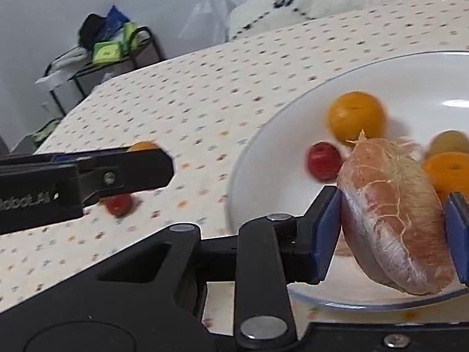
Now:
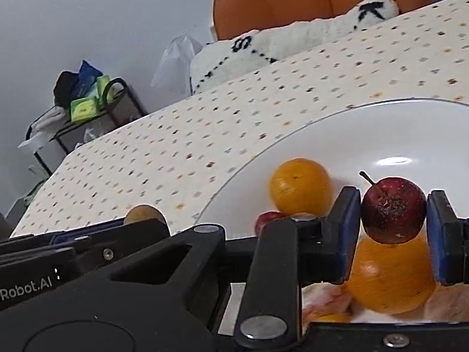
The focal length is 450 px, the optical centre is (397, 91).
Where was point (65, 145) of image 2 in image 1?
[82, 86]
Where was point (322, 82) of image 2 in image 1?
[372, 37]
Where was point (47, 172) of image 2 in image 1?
[61, 111]
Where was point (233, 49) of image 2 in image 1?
[275, 5]
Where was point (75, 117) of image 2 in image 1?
[97, 59]
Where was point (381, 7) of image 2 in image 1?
out of view
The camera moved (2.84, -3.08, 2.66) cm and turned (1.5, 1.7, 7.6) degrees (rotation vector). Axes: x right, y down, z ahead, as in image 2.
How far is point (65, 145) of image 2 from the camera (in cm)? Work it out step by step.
Same point in image 1: (82, 86)
Lens distortion: too large to triangulate
Depth ≈ 173.6 cm
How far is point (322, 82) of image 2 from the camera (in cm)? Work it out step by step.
Same point in image 1: (372, 37)
Lens distortion: small
With the camera's turn undone = (372, 37) rotated by (-1.5, -1.7, -7.6) degrees = (353, 53)
Disparity in x = 353 − 322 = 31 px
Pixels from centre = 353 − 397 = -44 px
Depth = (focal length × move right − pixels from centre × move ahead) ÷ disparity = (450 × 2.84 − (-44) × 2.66) ÷ 31 = (1278 − (-117.04)) ÷ 31 = 1395.04 ÷ 31 = 45.0 cm
